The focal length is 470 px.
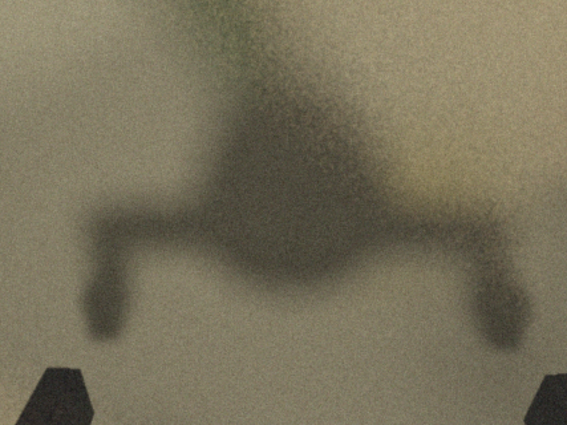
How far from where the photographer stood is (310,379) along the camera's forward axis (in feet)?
0.414

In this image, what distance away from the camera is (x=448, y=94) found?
85 mm

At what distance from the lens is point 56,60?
3.10 inches

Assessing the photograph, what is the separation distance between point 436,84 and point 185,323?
0.076 meters

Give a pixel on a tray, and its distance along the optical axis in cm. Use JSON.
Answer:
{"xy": [248, 179], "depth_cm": 9.3}

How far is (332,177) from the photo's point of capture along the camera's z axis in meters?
0.093

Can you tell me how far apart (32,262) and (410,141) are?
8.4 cm

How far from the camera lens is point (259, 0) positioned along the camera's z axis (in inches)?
2.95

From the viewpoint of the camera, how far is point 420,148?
90mm

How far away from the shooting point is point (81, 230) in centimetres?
9.8

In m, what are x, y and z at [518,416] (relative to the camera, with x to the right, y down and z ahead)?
(0.063, 0.055, 0.136)

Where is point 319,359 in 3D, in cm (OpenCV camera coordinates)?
(0.9, 3.7, 12.2)

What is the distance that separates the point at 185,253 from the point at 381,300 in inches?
1.81

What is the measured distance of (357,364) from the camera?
0.123 metres
